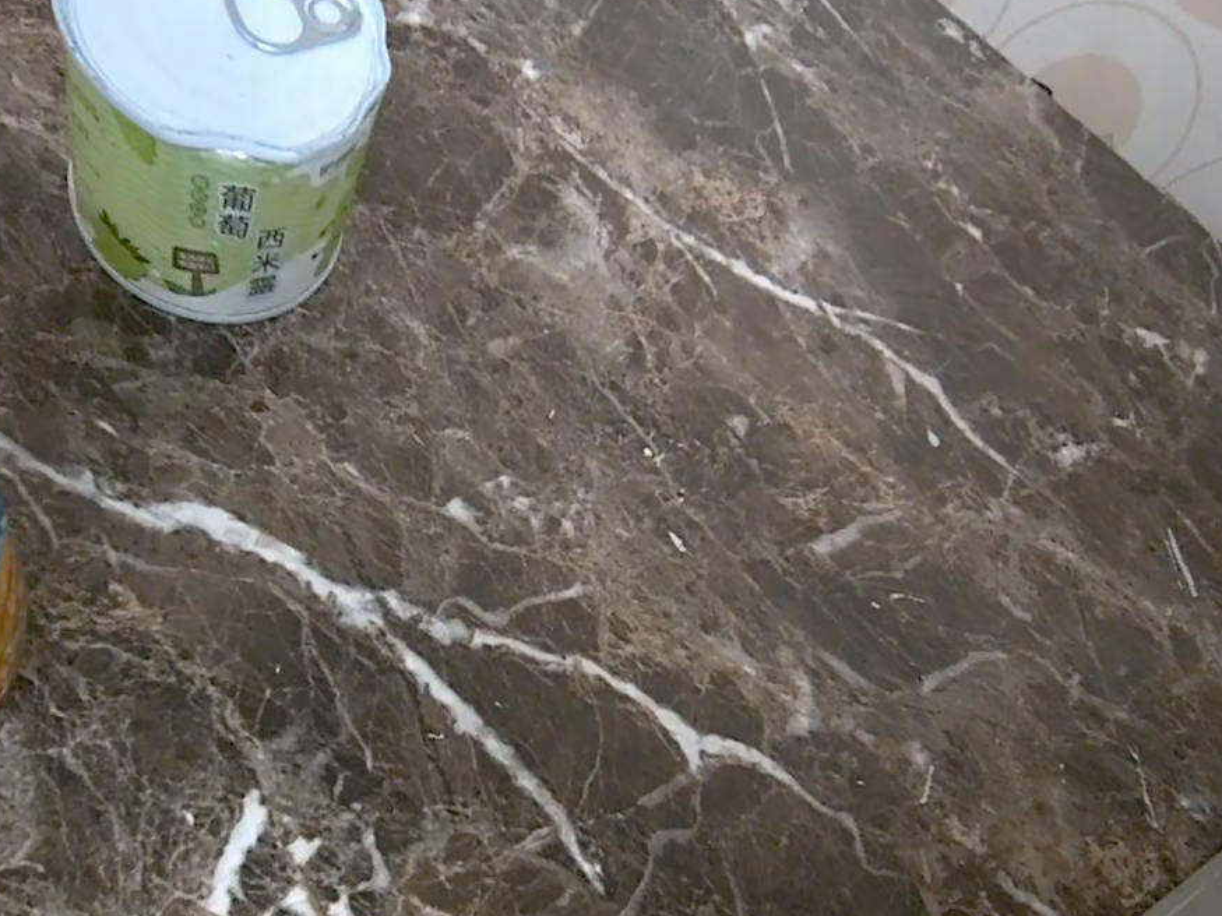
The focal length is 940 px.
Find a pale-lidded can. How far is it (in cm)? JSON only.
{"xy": [222, 18], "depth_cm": 21.5}
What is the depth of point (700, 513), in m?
0.292
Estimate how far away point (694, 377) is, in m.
0.310
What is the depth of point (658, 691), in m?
0.266
